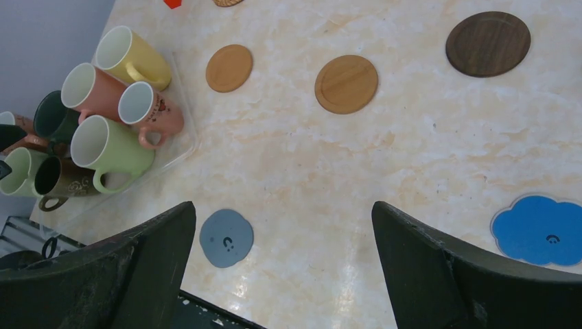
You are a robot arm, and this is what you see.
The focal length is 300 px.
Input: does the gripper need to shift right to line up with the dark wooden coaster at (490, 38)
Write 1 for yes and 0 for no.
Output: 1
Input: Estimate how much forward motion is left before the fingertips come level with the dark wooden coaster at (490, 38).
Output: Approx. 278mm.
